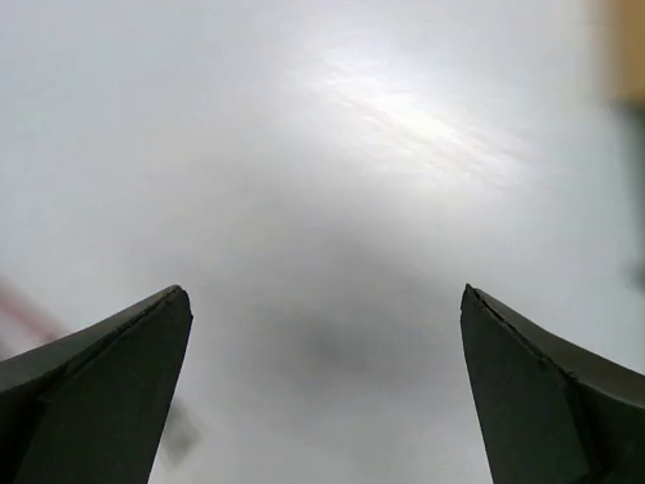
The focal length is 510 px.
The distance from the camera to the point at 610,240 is 0.280 m.
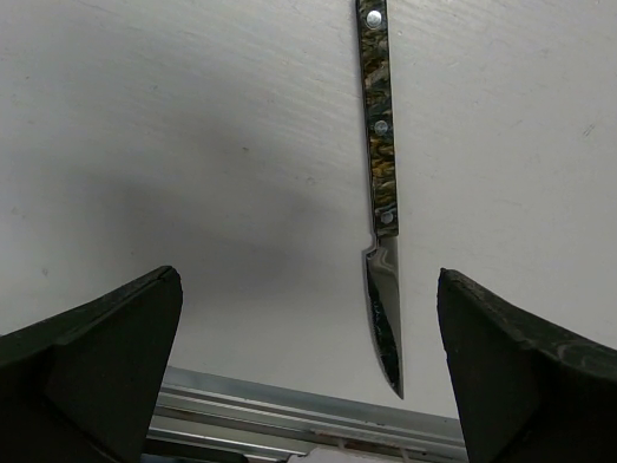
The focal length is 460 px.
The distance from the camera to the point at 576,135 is 0.228 m.
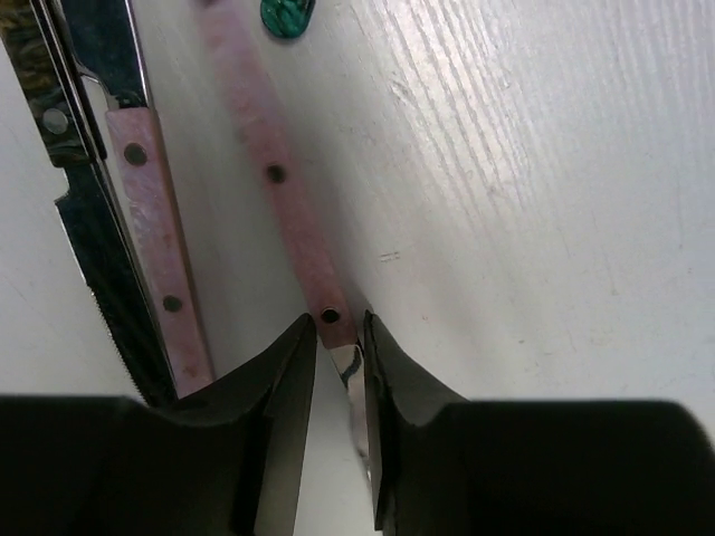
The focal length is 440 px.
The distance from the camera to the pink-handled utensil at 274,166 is 0.128 m.
